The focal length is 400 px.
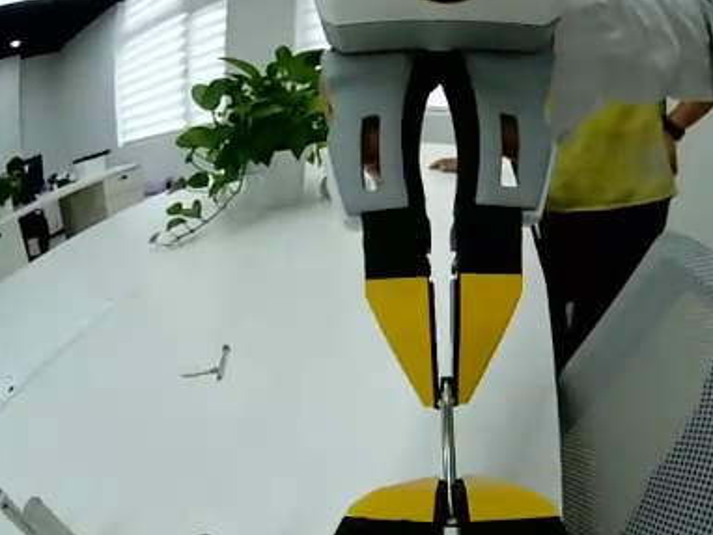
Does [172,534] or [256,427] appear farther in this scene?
[256,427]

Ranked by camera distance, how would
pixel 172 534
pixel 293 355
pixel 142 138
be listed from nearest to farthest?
pixel 172 534 < pixel 293 355 < pixel 142 138

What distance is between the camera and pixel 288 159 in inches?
31.24

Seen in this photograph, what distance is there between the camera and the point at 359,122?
130 millimetres

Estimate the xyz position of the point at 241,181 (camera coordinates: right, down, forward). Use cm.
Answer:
(-25.2, -18.5, 81.5)

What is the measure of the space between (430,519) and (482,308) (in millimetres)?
69

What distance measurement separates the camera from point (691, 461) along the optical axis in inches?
5.55

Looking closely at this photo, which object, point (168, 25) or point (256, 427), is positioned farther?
point (168, 25)

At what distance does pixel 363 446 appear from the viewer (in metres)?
0.257

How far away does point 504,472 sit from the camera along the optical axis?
8.58 inches

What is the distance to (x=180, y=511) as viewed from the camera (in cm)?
21.1

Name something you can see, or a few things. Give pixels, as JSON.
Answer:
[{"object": "thin cotter pin", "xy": [448, 435]}]

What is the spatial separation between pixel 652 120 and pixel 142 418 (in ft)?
3.385

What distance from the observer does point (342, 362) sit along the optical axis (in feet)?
1.145

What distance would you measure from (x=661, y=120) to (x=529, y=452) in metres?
0.879

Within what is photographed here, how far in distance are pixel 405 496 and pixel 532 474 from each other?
0.178 m

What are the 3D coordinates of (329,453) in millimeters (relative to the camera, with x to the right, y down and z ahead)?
(-23, 128, 254)

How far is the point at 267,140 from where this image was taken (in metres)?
0.756
